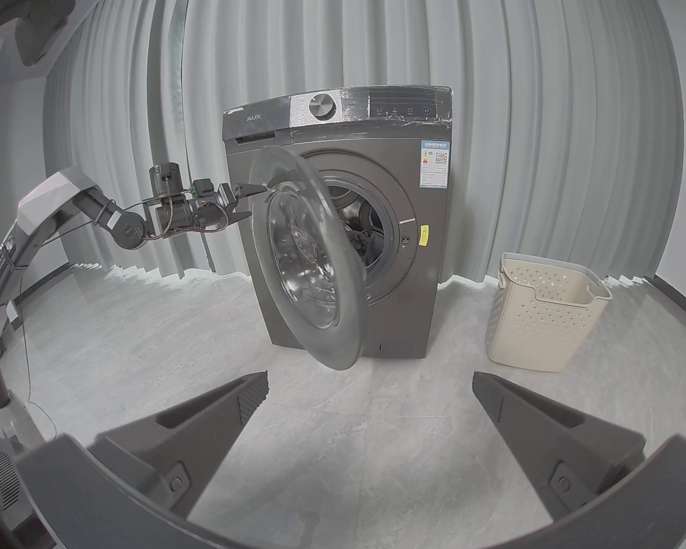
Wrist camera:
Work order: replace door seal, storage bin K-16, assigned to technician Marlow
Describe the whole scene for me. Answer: A dark grey front-loading washing machine stands with its door open in front of pale floor-length curtains. A robot arm reaches in from the left near the door, and a cream basket with holes sits on the grey floor to the right. Two dark gripper jaws show at the bottom of the view.
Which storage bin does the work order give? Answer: The work order gives storage bin K-16.
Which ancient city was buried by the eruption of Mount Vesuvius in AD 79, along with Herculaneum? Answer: Pompeii was buried by that eruption along with Herculaneum.
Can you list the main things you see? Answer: Washing machine, basket, curtains, robot arm, gripper jaws
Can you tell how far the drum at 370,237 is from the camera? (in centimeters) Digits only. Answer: 71.2
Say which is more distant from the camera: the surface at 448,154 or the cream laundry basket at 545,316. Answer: cream laundry basket at 545,316
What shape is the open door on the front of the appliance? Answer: Round
